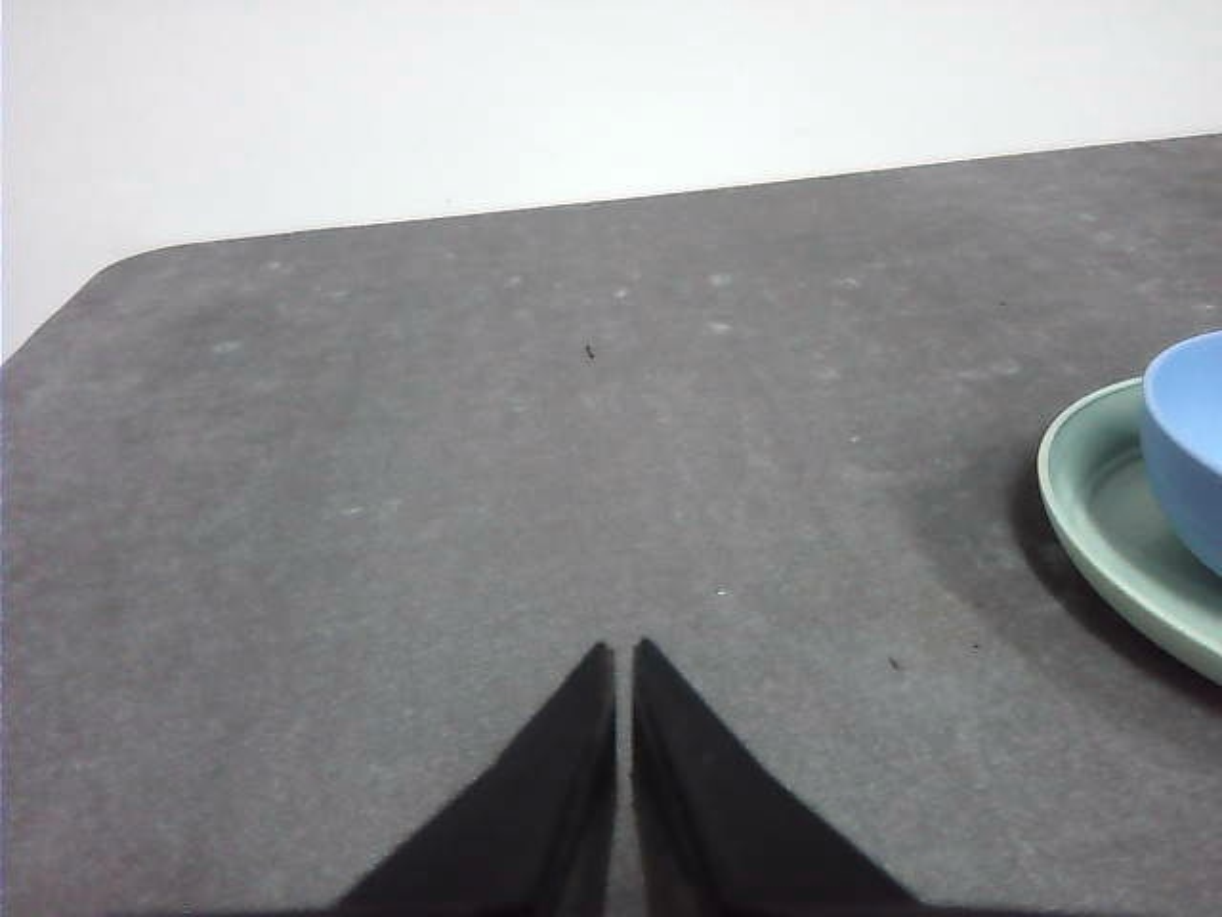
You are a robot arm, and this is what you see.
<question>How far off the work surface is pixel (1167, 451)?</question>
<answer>2.2 inches.</answer>
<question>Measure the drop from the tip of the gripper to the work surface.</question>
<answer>4.6 inches.</answer>
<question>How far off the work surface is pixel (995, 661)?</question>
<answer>0.0 inches.</answer>
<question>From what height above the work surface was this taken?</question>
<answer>8.2 inches.</answer>
